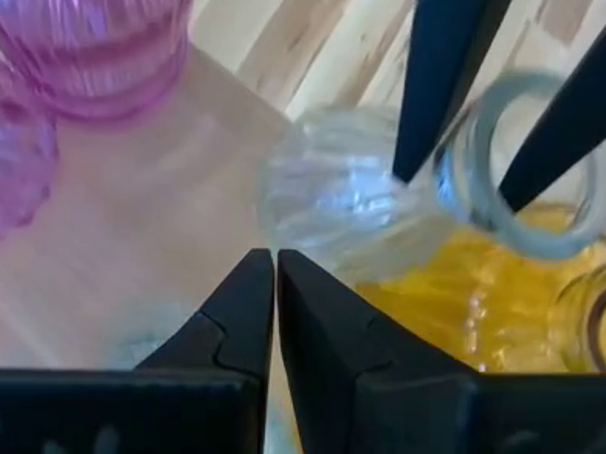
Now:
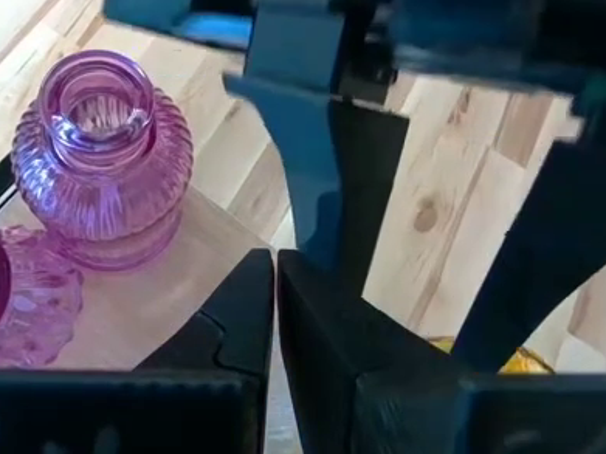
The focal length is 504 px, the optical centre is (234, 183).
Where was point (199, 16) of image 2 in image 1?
moved
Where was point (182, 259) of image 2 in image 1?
[178, 133]
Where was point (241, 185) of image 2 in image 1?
[245, 61]
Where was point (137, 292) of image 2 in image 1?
[123, 172]
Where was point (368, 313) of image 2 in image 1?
on the gripper
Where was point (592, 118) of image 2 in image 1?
moved
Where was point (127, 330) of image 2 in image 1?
[112, 219]
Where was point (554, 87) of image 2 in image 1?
moved
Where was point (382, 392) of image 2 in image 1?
on the gripper
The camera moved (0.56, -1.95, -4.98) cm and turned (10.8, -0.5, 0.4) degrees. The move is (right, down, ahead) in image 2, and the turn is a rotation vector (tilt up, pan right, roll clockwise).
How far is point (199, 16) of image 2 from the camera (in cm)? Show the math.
In image 1: it moved, so can't triangulate
Depth ~ 12.1 cm
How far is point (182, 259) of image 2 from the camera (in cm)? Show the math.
In image 1: (178, 133)
Lens distortion: small
Corrected for the turn = (178, 133) rotated by (-10.8, 0.5, -0.4) degrees = (182, 229)
Disparity in y = 229 - 259 = -30 px
Pixels from centre = 229 - 183 = 46 px
Depth = (focal length * move down - pixels from centre * move ahead) / disparity = (504 * (-1.95) - 46 * (-4.98)) / (-30) = (-982.8 - (-229.08)) / (-30) = -753.72 / (-30) = 25.1 cm
